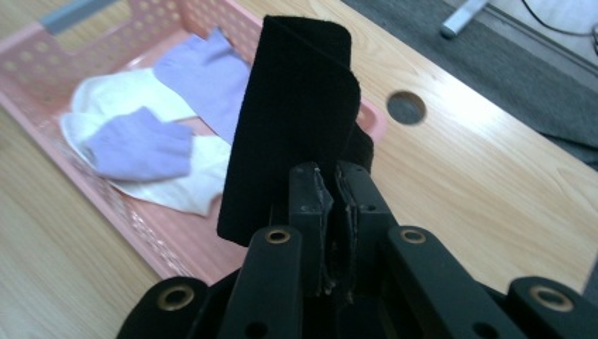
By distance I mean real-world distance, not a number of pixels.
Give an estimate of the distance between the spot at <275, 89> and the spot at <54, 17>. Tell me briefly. My estimate is 0.294 meters.
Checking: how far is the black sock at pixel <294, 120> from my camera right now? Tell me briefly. It's roughly 0.111 meters from the lens.
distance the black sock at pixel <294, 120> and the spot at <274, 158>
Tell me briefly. I get 0.017 meters.
